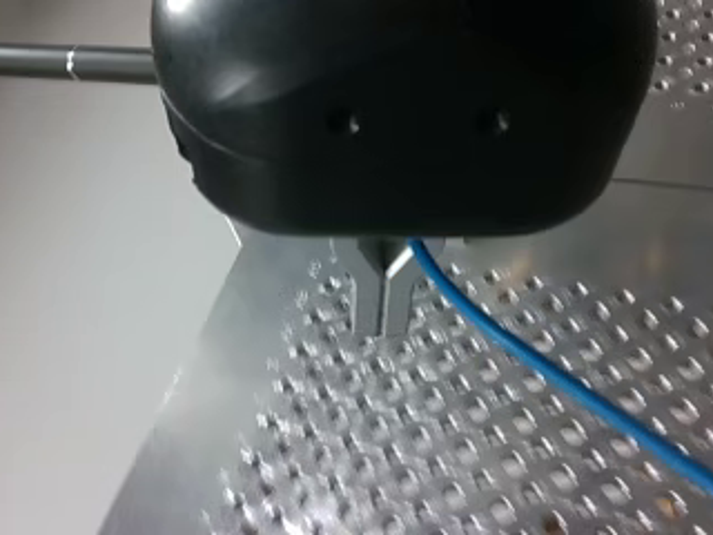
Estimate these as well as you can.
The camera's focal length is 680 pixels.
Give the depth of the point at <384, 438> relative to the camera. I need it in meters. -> 0.302 meters
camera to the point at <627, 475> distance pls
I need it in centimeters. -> 27.2 centimeters
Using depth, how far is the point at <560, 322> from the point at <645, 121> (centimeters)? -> 13.0 centimeters
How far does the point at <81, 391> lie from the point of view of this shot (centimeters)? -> 43.0 centimeters
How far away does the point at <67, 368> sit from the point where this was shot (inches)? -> 17.5 inches
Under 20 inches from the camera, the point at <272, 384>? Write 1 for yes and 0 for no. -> 1
